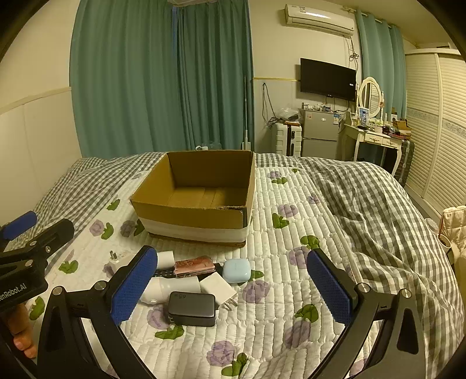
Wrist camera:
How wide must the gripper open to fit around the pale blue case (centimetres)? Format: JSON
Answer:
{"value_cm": 5.0}
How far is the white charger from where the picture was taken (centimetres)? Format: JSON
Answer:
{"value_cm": 26.0}
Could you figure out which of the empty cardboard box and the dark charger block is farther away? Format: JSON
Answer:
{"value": "empty cardboard box"}
